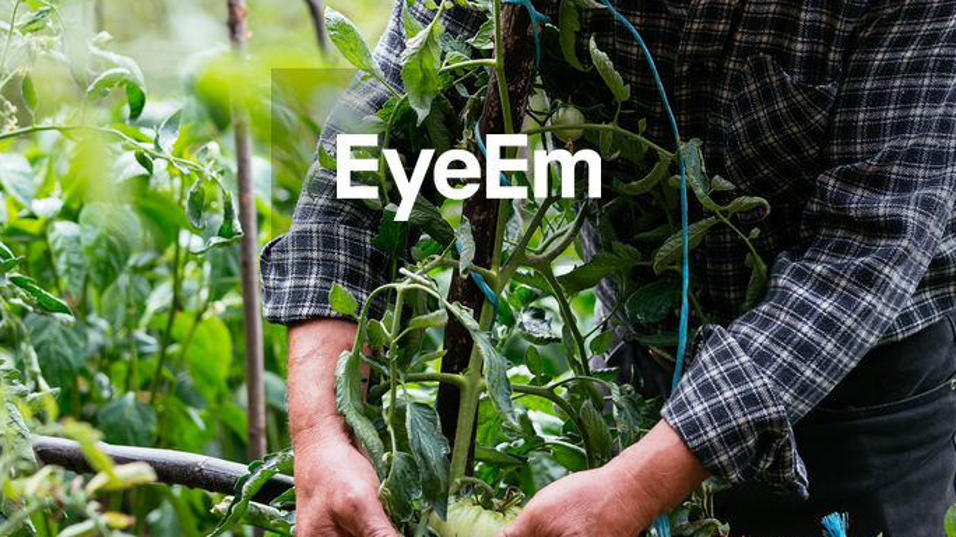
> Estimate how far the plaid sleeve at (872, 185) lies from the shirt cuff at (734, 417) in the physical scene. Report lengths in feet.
The distance is about 0.7 ft.
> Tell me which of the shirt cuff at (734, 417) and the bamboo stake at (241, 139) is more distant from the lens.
The bamboo stake lies farther out.
